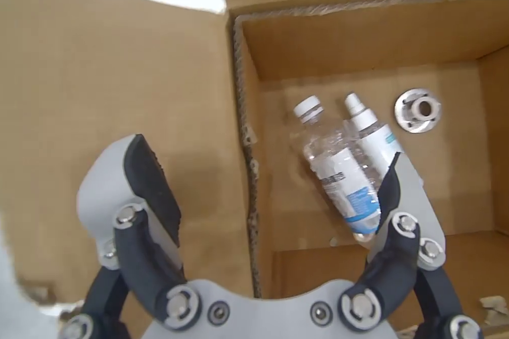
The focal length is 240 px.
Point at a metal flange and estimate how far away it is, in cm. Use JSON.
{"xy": [416, 110], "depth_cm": 29.5}
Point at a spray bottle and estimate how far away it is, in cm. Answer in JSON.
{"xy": [369, 129], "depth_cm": 28.2}
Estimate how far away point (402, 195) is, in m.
0.094
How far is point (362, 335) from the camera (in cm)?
5.4
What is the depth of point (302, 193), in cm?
31.2
